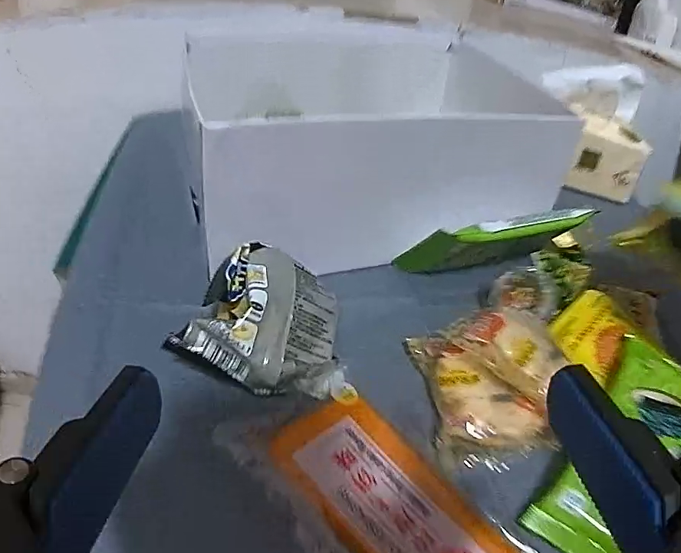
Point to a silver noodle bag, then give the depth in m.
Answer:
[263, 315], 0.231 m

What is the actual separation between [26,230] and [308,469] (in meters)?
0.596

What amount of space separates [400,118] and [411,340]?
133mm

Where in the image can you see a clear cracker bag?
(489, 377)

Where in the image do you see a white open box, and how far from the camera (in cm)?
[366, 170], 27.9 cm

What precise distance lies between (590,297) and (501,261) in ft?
0.262

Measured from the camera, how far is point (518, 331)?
0.829 feet

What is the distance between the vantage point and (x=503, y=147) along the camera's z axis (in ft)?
0.993

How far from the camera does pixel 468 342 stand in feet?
0.822

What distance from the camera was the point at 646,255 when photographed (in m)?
0.264

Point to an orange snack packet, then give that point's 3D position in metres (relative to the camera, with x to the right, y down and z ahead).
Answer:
[393,515], at (0.022, 0.106, 0.189)

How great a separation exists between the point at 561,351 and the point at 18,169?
0.640 meters

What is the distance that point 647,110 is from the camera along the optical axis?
59.6cm

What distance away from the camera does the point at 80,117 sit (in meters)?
0.483

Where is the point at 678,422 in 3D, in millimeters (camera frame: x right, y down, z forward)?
(199, 93, 219)

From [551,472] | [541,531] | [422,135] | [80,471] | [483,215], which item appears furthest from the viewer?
[483,215]

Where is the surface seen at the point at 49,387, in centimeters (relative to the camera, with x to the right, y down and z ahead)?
(-16.9, 6.9, 23.2)

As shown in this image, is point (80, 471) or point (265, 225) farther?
point (265, 225)

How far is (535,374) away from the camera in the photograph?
234 mm

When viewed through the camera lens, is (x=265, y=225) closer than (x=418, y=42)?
Yes

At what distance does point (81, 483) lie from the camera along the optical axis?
0.071m
